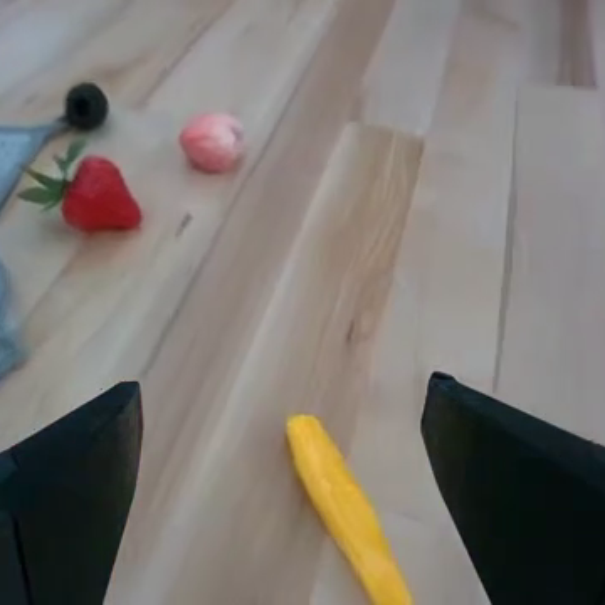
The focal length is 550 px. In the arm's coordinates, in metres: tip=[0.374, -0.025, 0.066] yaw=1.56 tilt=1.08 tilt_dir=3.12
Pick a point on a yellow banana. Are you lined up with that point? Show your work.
Yellow banana: pixel (347, 510)
Where the gripper would land if lowered straight down: (254, 536)
Offset right in the picture: about 0.027 m
Offset up in the picture: about 0.004 m
Picture right, in the arm's axes = (cos(yaw), sin(yaw)) = (cos(1.56), sin(1.56)) = (0.011, 1.000)
Picture up, in the arm's axes = (-sin(yaw), cos(yaw)) = (-1.000, 0.011)
Move = offset right * picture right + offset up * picture up = 0.027 * (0.011, 1.000) + 0.004 * (-1.000, 0.011) = (-0.004, 0.027) m
Target = tip + move = (0.374, -0.025) + (-0.004, 0.027) = (0.370, 0.002) m
Distance to move = sqrt((-0.004)^2 + 0.027^2) = 0.027 m
Lined up (within 0.02 m)? 0.027 >= 0.02, so no
